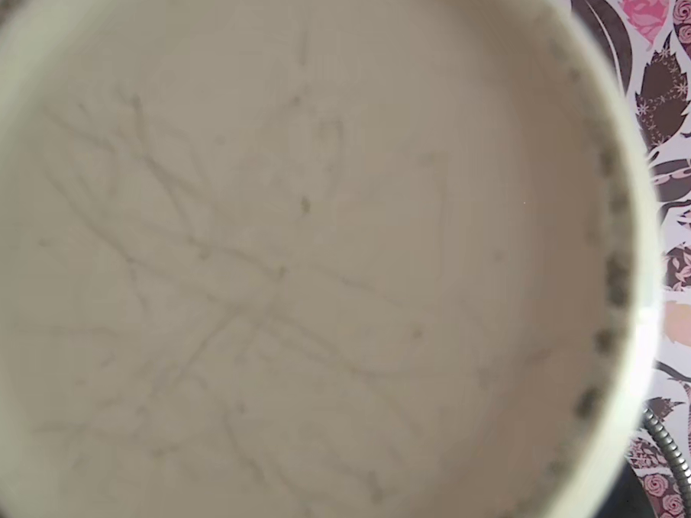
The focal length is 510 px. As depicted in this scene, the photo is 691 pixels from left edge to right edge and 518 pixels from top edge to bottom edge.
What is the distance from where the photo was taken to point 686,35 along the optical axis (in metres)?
0.631

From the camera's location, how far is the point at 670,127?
2.075 feet

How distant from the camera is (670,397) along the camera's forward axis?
62.0cm

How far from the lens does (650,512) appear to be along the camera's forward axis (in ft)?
0.718

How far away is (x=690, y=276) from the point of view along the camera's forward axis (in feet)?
2.033
